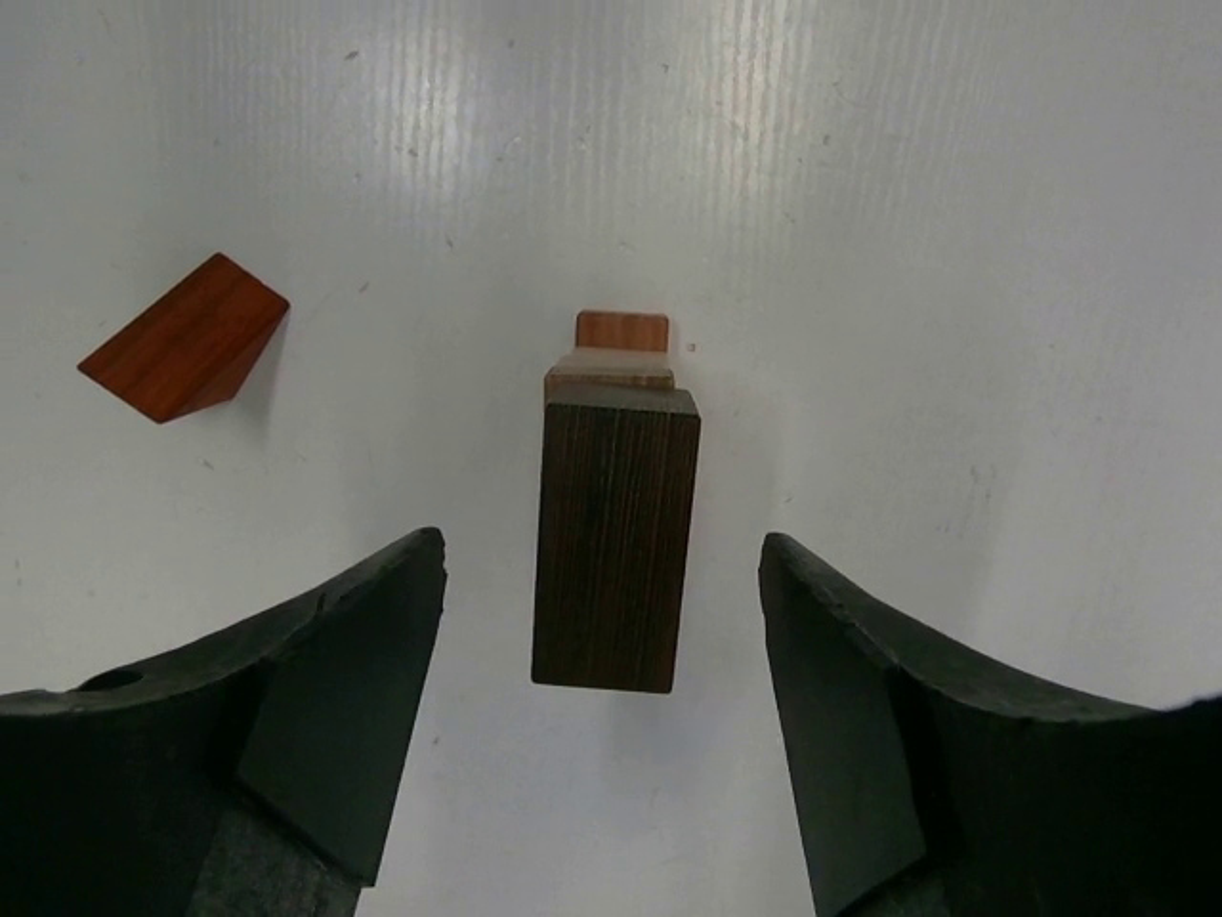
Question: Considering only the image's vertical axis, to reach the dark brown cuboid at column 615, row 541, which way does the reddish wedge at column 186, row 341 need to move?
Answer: Down.

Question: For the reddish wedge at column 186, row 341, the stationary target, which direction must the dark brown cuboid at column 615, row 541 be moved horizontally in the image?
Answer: Left.

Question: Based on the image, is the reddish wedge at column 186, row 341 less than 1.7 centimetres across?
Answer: No.

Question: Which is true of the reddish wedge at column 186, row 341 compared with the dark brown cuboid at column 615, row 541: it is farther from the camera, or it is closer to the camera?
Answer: Farther.

